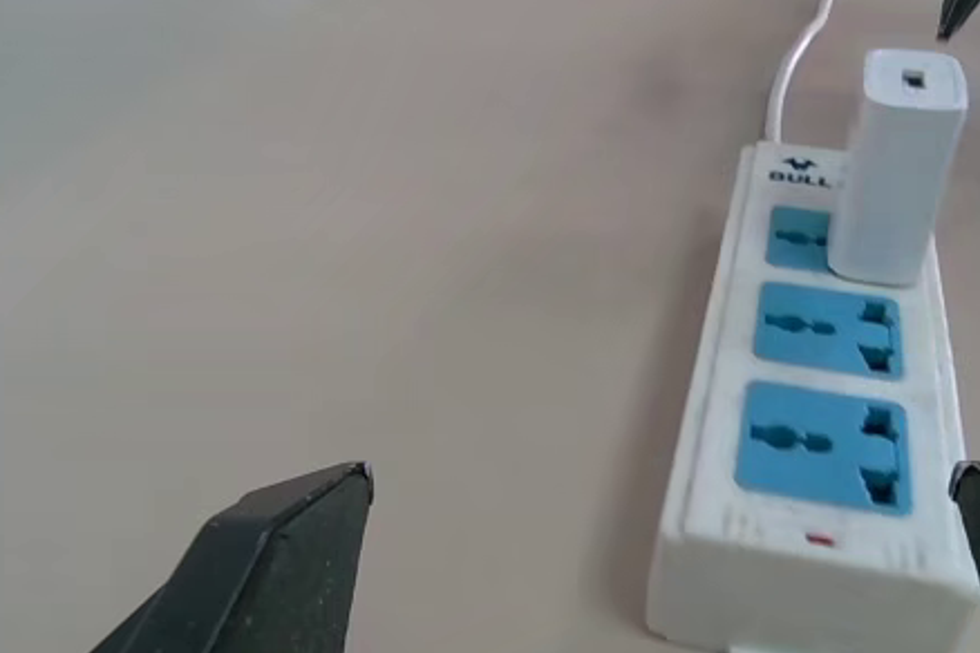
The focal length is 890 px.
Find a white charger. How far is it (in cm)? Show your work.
Pixel: (902, 168)
Opposite edges: (875, 283), (923, 51)
Apparent size = √((923 - 875)² + (283 - 51)²) = 237 px
True size ≈ 5.5 cm
Distance = focal length · true size / apparent size = 890 · 5.5 / 237 = 20.7 cm
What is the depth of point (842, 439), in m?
0.177
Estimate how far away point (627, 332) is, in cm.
25.0
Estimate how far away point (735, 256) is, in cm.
22.8
